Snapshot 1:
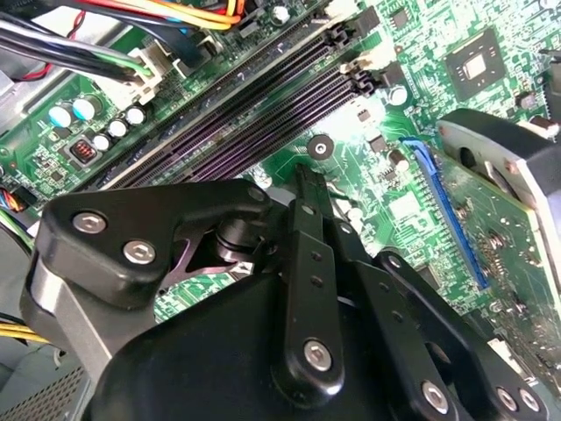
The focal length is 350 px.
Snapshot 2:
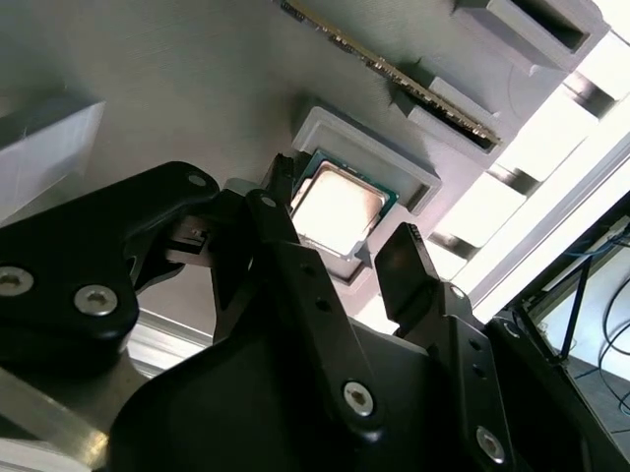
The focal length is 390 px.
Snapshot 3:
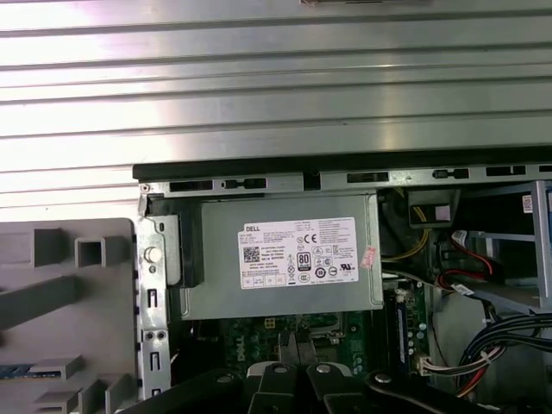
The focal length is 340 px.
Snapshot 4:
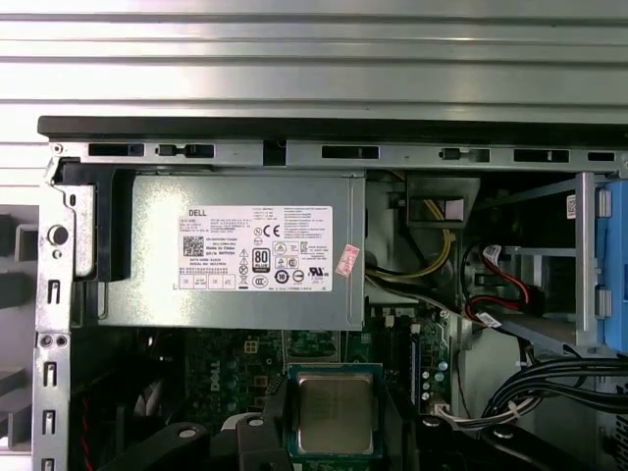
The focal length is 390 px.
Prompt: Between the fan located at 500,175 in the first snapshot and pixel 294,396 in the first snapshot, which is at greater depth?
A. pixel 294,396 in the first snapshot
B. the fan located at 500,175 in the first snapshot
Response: B

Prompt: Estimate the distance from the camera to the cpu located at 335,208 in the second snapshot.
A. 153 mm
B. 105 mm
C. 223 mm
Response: A

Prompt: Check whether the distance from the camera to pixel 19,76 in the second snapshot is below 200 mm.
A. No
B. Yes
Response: B

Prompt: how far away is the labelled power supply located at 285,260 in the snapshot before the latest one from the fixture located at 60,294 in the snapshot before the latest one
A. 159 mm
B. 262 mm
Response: B

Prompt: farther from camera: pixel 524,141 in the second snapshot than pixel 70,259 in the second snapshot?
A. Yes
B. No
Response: A

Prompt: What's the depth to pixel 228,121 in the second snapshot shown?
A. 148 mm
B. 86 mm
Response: A

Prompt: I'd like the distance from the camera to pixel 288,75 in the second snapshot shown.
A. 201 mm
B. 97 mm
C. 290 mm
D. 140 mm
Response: D

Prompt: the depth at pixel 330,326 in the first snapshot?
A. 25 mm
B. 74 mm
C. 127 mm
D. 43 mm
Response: B

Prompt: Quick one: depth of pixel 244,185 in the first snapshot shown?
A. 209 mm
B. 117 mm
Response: B

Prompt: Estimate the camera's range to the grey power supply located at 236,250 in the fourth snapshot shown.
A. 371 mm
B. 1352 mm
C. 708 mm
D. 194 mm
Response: D

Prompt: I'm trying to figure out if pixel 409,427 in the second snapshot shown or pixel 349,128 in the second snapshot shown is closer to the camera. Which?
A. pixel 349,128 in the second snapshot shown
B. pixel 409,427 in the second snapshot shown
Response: B

